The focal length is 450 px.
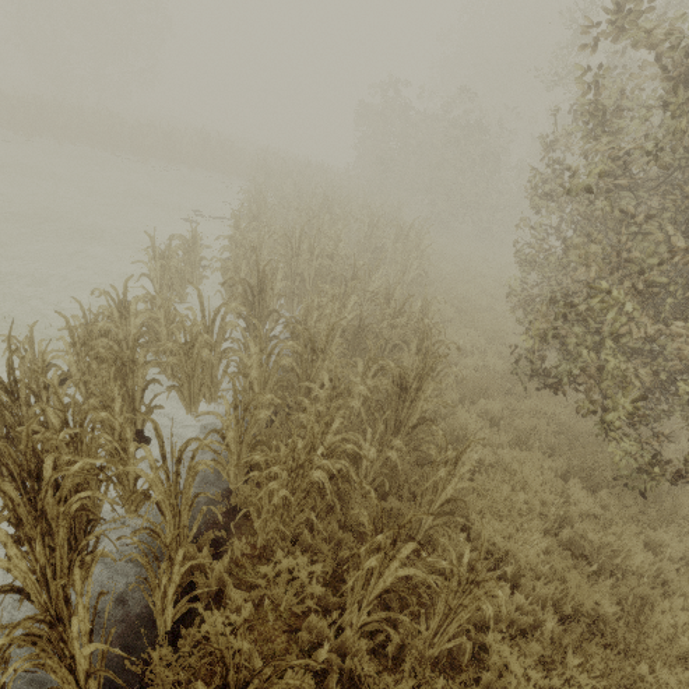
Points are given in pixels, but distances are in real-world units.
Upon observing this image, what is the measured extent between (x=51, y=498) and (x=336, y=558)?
2838mm

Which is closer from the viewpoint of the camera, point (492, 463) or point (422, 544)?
point (422, 544)

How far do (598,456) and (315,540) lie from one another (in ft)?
15.5

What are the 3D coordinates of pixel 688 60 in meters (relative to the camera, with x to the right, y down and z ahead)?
(3.39, -2.79, 5.01)

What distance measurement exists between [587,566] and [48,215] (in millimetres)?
16336

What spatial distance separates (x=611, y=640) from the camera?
168 inches

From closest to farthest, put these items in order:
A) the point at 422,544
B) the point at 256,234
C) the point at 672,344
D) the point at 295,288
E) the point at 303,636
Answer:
the point at 303,636 → the point at 422,544 → the point at 672,344 → the point at 295,288 → the point at 256,234

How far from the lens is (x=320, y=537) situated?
172 inches

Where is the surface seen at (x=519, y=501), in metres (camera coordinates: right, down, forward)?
(2.15, 1.97, 5.62)

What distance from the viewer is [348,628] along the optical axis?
11.7ft

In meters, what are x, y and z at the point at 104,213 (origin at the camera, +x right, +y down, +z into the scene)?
(-8.40, -4.52, 15.33)

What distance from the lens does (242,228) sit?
1014cm

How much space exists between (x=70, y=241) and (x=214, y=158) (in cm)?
1498

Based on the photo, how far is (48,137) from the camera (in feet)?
79.6

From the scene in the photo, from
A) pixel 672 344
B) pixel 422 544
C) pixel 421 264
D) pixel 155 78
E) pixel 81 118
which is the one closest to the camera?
pixel 422 544

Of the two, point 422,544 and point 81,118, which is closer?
point 422,544

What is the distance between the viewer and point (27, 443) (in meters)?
2.94

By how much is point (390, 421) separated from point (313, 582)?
2342mm

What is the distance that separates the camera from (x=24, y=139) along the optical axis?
74.3 feet

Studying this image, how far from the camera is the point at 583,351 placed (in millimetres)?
6115

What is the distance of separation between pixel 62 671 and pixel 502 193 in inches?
894

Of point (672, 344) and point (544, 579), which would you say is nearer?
point (544, 579)

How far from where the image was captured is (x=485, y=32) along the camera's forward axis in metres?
34.0
